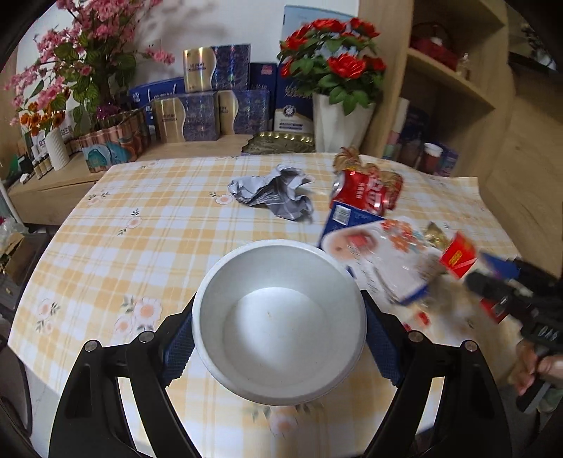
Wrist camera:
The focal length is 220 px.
### Straight-line distance, the point at (179, 230) to the point at (391, 286)? In centimetres, please. Answer in JSON.
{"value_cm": 29.9}

### Please tell me the depth of the point at (371, 251) as seen from the camera. In centimetres, please. Answer in JSON.
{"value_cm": 23.9}

### distance from camera to the point at (147, 340)? In centimetres, please. Answer in JSON.
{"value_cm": 6.7}

### Of the two, the point at (422, 159) and the point at (391, 286), which one is farther back? Answer in JSON.
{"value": "point at (422, 159)"}

### Guess how far the point at (304, 413) is from the lens. In centimetres, please. Answer in JSON.
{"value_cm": 15.2}

### Could you estimate how far the point at (179, 230) is from the camera? In centimetres, please. Answer in JSON.
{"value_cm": 30.8}

### What depth does the camera see the point at (345, 327) at? In centimetres, please. Answer in JSON.
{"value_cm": 10.2}

